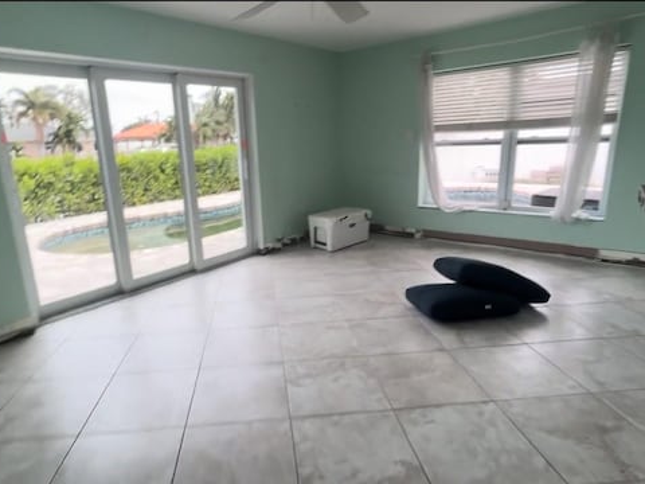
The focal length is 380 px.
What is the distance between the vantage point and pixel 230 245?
4.26m

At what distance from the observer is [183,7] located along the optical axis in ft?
3.14

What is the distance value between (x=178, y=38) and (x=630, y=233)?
13.6 ft

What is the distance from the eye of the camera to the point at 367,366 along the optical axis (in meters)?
2.27

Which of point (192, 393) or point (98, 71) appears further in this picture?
point (98, 71)

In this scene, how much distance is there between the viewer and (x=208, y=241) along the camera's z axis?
399 cm

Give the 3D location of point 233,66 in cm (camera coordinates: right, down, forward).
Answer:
(-87, -167, 359)

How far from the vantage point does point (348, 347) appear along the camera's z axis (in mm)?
2472

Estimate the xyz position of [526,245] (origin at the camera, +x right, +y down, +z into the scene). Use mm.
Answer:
(2157, 37, 4404)

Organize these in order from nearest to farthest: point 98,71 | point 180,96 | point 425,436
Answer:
point 425,436
point 98,71
point 180,96

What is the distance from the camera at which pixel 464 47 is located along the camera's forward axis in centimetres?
147

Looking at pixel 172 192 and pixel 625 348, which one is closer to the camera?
pixel 625 348

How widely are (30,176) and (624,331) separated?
3926 millimetres

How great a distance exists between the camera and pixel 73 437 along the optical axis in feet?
5.41

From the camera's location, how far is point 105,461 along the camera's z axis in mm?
1531

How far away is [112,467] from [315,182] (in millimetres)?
3977

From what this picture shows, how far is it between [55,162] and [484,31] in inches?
97.8

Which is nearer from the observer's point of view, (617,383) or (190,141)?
(617,383)

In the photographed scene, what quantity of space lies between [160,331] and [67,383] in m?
0.69

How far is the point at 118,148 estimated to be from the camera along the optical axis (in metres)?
2.90

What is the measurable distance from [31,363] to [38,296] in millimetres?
650

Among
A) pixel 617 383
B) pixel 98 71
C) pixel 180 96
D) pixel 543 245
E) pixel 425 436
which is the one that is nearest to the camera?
pixel 425 436

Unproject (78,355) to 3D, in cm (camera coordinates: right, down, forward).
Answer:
(-157, 73, 231)
